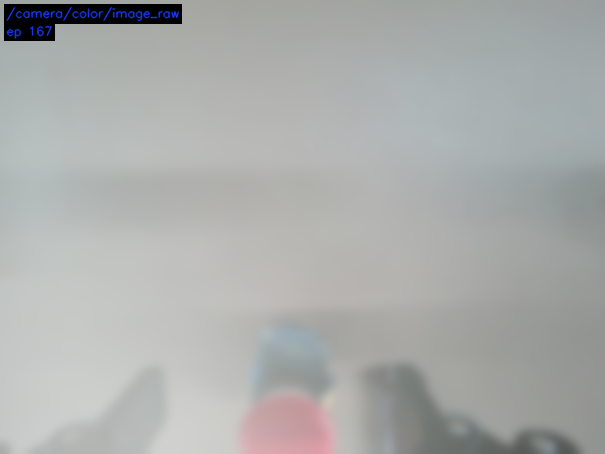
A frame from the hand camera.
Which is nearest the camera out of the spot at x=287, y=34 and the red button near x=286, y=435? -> red button near x=286, y=435
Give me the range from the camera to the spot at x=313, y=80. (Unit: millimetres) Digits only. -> 196
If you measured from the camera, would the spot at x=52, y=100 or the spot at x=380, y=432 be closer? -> spot at x=52, y=100
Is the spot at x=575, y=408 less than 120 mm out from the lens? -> no
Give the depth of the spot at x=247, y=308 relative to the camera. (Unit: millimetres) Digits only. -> 218
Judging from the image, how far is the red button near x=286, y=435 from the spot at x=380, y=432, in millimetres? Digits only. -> 104
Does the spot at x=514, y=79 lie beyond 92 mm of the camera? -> yes
